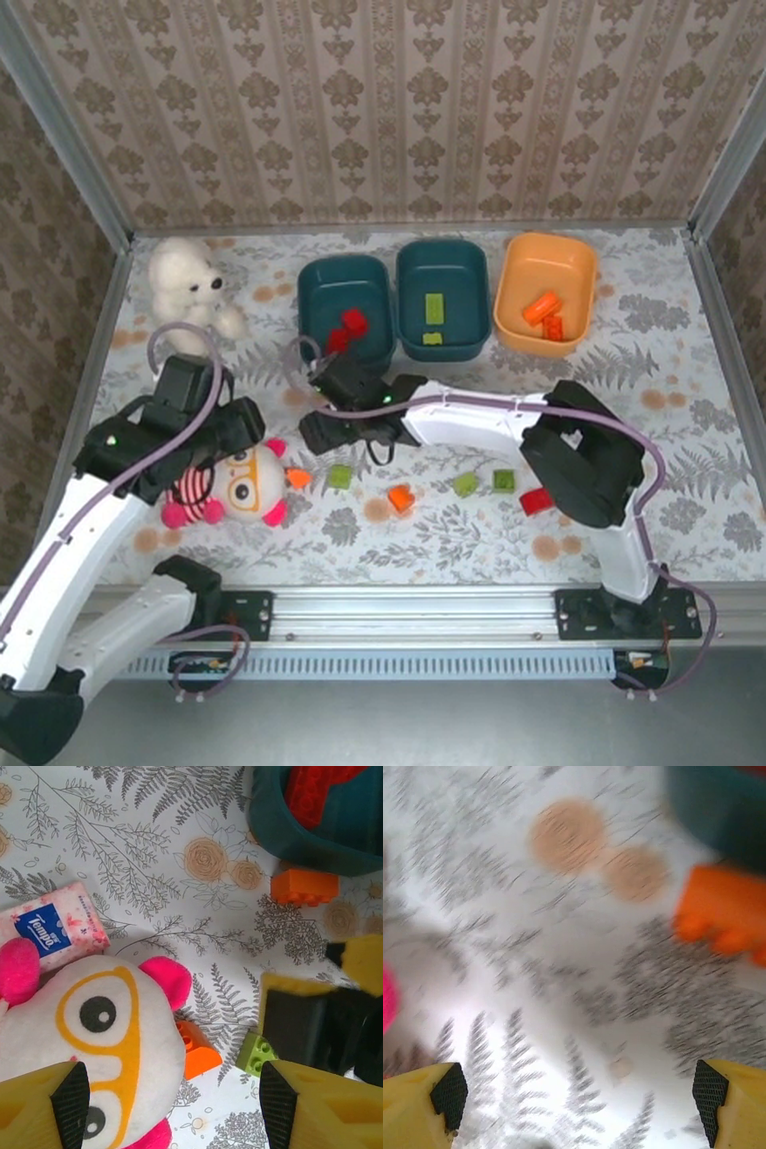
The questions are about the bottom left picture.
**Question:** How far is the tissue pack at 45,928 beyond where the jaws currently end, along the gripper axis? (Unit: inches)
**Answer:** ~5.9 in.

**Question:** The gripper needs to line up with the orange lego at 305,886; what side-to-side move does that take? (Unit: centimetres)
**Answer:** Right by 11.3 cm.

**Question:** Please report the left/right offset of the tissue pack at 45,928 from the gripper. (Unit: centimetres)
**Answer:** Left by 8.7 cm.

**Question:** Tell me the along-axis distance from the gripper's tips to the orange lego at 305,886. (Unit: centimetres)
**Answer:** ~21.2 cm.

